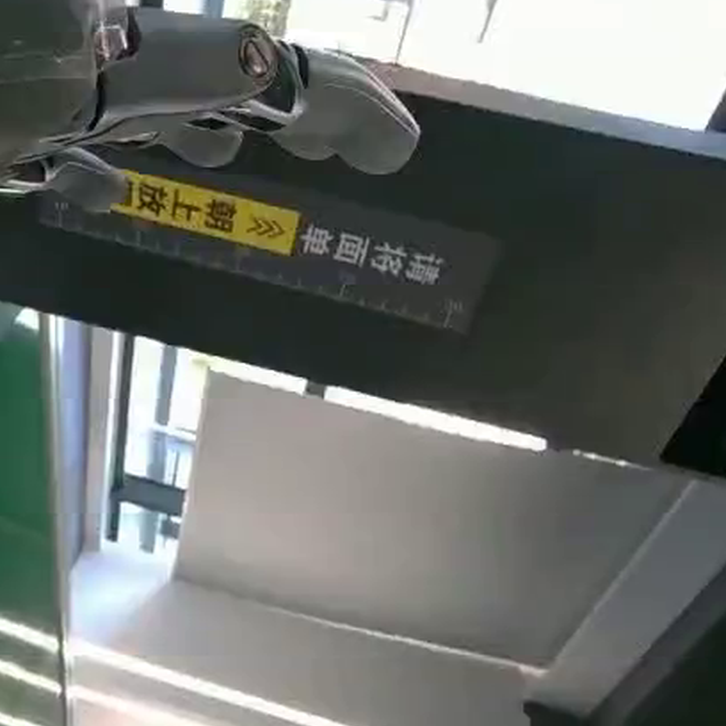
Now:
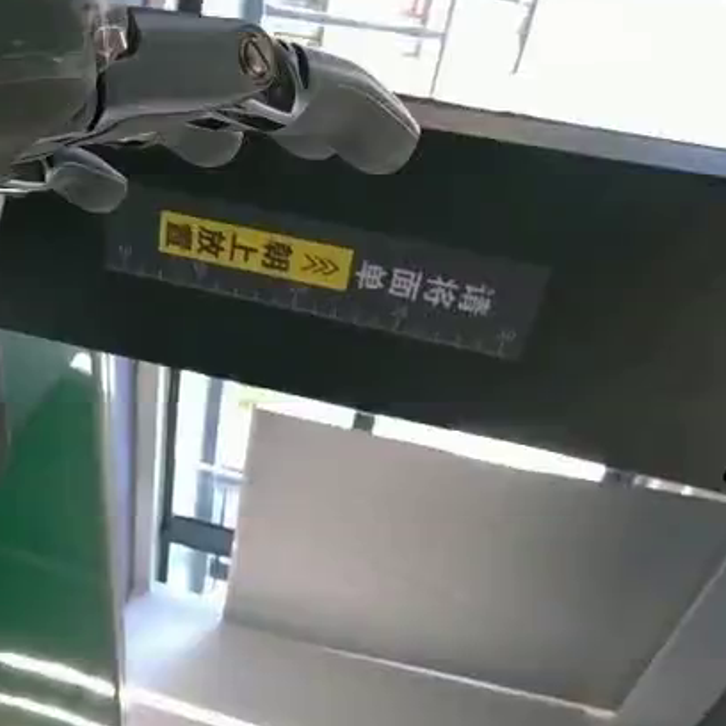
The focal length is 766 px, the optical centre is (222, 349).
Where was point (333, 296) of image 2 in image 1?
[278, 260]
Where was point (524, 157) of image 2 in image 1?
[479, 121]
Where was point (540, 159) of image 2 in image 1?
[495, 124]
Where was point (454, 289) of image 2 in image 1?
[402, 256]
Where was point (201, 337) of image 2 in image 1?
[148, 301]
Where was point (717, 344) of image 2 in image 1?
[663, 322]
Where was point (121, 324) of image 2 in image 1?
[64, 285]
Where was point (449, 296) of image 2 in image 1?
[397, 263]
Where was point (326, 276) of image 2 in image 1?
[271, 239]
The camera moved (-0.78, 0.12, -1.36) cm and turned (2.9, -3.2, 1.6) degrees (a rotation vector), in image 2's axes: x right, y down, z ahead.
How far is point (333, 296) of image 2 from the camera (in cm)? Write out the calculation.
Match in image 1: (278, 260)
Lens distortion: small
With the camera's turn undone = (278, 260) rotated by (-2.9, 3.2, -1.6) degrees = (319, 297)
Disparity in x = 319 - 333 = -14 px
Pixels from centre = 319 - 222 = 97 px
Depth = (focal length * move right - pixels from centre * move ahead) / disparity = (766 * (-0.78) - 97 * (-1.36)) / (-14) = (-597.48 - (-131.92)) / (-14) = -465.56 / (-14) = 33.3 cm
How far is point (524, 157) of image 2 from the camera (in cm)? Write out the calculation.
Match in image 1: (479, 121)
Lens distortion: small
With the camera's turn undone = (479, 121) rotated by (-2.9, 3.2, -1.6) degrees = (518, 151)
Disparity in x = 518 - 524 = -6 px, too small to triangulate
Estimated depth ≈ 28.7 cm
